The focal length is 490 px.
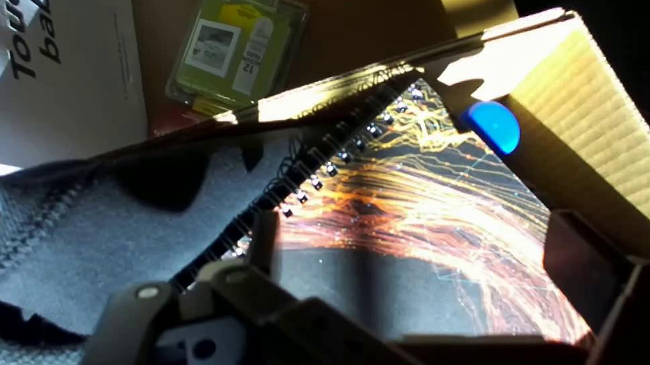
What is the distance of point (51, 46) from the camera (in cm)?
30.8

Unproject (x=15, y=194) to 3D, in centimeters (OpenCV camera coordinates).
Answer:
(-10.4, 0.4, 16.6)

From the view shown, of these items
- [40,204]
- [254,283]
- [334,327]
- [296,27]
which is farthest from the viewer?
[296,27]

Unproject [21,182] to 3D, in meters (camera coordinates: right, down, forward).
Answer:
(-0.105, 0.000, 0.170)

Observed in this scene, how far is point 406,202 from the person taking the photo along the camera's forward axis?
8.54 inches

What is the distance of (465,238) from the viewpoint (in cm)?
21.8

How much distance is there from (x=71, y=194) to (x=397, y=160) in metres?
0.13

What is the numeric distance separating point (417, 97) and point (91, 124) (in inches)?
9.13

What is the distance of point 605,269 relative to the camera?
12.8cm

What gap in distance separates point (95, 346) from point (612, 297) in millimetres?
122

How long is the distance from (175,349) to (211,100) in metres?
0.38

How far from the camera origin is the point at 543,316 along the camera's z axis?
0.22 meters

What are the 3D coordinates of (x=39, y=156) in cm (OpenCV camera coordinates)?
(-16.0, -1.5, 27.5)

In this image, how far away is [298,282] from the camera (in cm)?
20.7

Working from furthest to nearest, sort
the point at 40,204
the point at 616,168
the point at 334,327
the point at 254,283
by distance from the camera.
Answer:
the point at 616,168, the point at 40,204, the point at 254,283, the point at 334,327

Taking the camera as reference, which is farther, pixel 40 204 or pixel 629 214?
pixel 629 214

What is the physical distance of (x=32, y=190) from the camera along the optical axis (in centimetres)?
16.9

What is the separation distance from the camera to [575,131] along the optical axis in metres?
0.27

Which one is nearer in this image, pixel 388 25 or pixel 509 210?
pixel 509 210

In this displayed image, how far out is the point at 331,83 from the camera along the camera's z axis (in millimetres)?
217

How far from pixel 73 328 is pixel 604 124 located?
10.22 inches

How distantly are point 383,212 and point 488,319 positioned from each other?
0.07 metres
